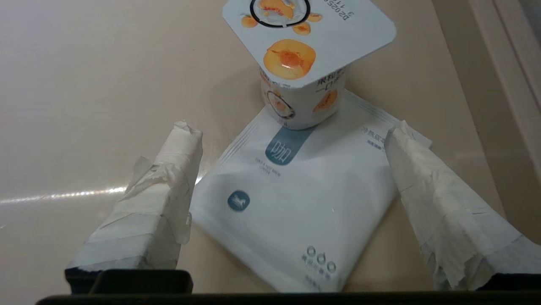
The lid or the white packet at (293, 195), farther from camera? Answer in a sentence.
It's the white packet.
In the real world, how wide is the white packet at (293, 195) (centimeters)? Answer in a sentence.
It's about 8.9 cm across.
